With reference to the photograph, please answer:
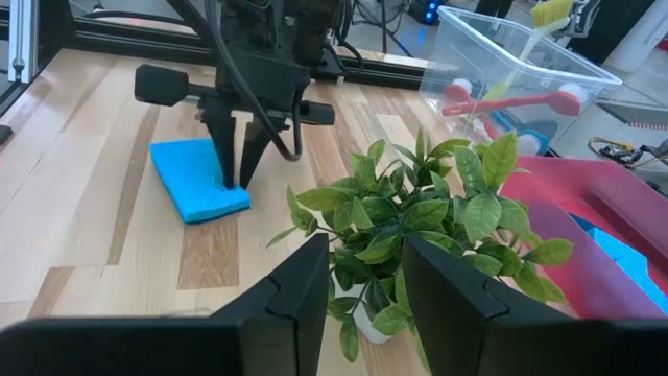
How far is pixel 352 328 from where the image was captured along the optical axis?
20.7 cm

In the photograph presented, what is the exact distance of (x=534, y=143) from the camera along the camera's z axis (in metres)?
0.534

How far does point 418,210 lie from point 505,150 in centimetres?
4.9

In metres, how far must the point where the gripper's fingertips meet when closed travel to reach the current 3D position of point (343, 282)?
0.105

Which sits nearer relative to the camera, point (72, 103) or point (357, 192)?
point (357, 192)

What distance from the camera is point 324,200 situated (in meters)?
0.193

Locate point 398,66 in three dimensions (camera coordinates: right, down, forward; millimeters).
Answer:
(131, -250, 693)

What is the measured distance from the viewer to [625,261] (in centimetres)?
36.5

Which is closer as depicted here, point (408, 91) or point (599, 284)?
point (599, 284)

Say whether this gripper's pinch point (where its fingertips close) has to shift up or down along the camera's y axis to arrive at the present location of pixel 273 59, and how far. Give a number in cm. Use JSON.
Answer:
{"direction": "up", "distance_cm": 12.7}

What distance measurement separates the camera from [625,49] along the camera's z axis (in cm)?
450.2

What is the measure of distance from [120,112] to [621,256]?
602 millimetres

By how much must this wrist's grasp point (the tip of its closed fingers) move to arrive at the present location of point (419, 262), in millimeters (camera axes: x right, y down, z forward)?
(12, 1, -20)

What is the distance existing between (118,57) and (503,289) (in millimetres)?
610

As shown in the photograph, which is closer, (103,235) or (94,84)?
(103,235)

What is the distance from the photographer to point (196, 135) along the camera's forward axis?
1.344 ft

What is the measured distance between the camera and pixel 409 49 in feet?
12.602

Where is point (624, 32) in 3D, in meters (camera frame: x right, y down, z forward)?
(3.730, -1.993, 4.324)

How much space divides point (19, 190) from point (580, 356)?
0.399 meters

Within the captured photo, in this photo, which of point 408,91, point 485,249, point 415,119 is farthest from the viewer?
point 408,91

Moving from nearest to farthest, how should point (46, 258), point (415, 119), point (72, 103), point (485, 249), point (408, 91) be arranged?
point (485, 249) < point (46, 258) < point (72, 103) < point (415, 119) < point (408, 91)

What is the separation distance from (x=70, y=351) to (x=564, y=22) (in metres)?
0.735

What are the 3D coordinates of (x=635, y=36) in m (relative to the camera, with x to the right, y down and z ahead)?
(3.932, -1.987, 4.403)

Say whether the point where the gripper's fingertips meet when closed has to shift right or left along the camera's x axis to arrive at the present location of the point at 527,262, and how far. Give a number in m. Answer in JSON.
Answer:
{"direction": "right", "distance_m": 0.096}

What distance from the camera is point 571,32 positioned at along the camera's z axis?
4.460 meters

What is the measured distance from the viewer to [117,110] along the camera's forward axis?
414 mm

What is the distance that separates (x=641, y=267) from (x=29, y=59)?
0.750 metres
